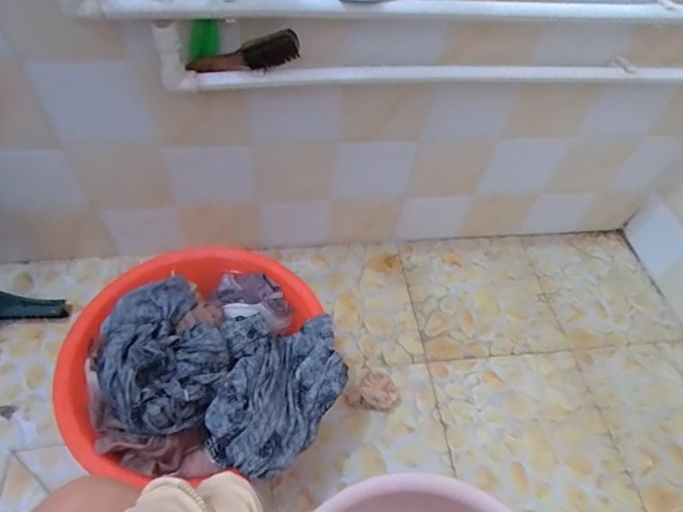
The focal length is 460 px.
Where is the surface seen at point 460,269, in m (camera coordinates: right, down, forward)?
(0.255, 0.028, 0.987)

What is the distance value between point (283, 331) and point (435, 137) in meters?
0.42

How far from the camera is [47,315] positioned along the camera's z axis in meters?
0.80

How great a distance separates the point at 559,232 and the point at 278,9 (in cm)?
79.8

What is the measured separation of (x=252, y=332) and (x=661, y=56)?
0.78 metres

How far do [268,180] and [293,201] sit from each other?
0.07m

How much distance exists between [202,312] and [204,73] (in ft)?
1.16

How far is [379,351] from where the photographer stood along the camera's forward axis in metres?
0.86

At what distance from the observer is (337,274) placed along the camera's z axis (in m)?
0.96

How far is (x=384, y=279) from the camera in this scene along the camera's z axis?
96.1 cm

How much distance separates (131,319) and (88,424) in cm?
15.4

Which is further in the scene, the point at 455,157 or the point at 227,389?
the point at 455,157

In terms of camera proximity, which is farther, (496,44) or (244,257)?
(244,257)

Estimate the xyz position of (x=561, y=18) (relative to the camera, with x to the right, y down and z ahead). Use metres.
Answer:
(0.321, -0.346, 0.670)

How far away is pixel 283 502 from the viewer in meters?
0.70

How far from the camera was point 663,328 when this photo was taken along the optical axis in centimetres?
91.9

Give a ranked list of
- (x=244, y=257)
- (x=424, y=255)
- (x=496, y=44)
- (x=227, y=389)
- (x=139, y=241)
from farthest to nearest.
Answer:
(x=424, y=255) → (x=139, y=241) → (x=244, y=257) → (x=496, y=44) → (x=227, y=389)

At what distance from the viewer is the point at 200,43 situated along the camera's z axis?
0.60 metres

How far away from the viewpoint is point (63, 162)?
732 mm

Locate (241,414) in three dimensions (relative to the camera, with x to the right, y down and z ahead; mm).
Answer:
(-127, 201, 581)

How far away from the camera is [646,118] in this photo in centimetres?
77.4

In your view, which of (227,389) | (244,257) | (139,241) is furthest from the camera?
(139,241)

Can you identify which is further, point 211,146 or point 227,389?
point 211,146
